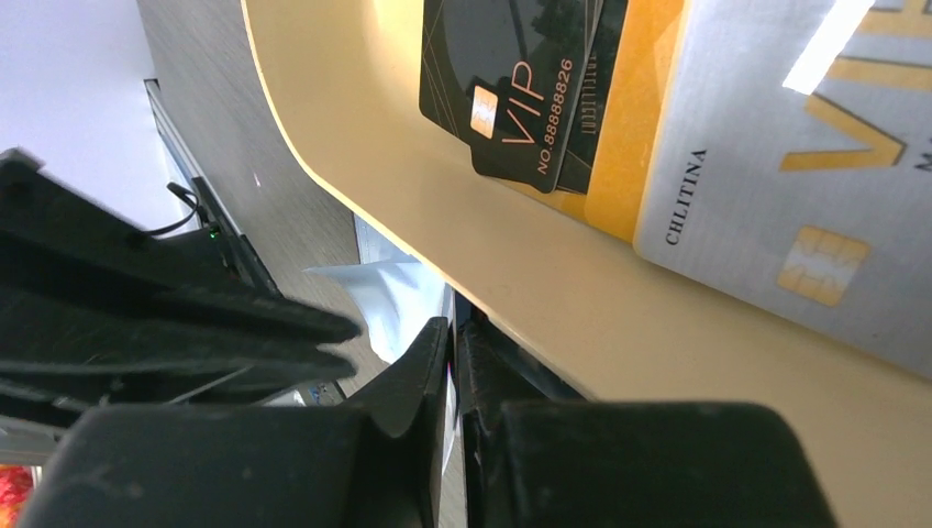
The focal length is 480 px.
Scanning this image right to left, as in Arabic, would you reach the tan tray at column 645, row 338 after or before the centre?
Before
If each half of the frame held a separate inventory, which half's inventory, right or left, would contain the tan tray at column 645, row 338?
Right
